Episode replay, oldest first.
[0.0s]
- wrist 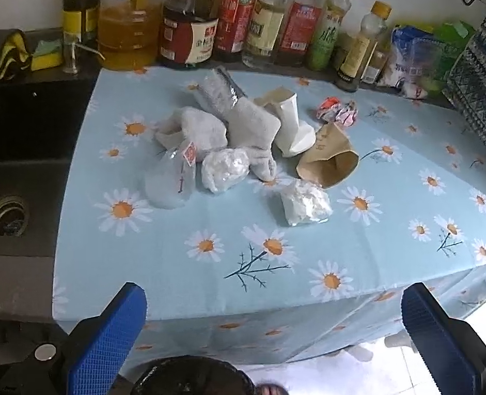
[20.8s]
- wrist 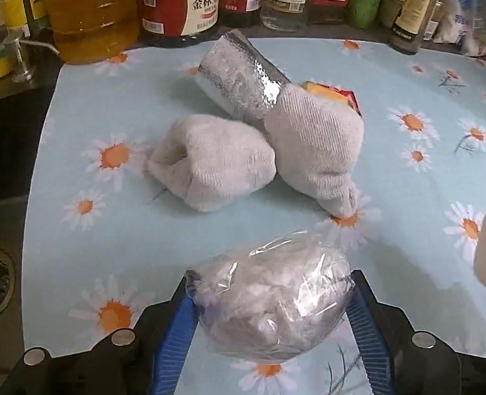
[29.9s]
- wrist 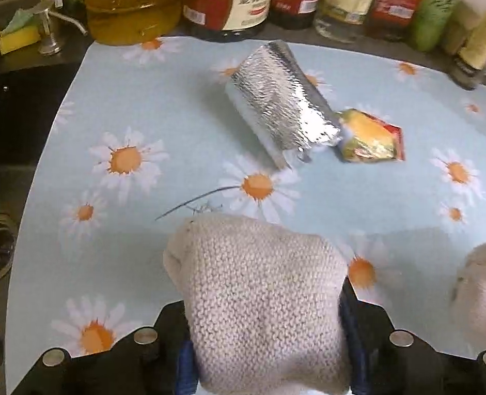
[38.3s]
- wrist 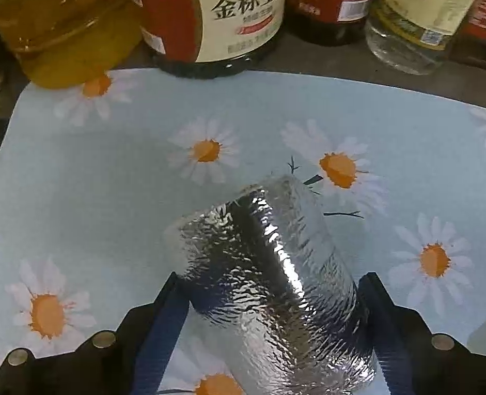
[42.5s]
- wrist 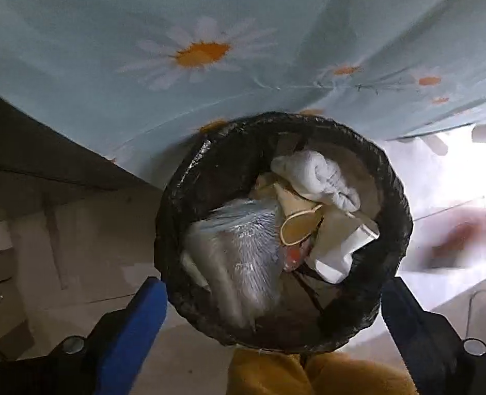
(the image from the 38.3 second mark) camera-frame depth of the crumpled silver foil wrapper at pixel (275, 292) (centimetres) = 8.9
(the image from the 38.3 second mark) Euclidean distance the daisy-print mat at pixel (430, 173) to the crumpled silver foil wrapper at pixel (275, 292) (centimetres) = 13.7
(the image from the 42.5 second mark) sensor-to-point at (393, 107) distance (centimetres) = 27.7
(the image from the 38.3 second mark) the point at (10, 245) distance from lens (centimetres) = 16.3
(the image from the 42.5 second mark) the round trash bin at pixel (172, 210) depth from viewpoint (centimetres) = 27.1
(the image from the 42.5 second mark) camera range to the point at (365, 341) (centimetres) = 87.8
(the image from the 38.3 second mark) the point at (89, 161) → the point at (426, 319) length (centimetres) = 21.4
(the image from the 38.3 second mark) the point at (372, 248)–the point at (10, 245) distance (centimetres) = 21.7
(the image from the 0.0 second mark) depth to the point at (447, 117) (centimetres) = 66.4
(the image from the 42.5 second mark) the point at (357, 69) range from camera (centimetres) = 18.2
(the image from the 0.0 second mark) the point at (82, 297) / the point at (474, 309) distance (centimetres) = 85.3
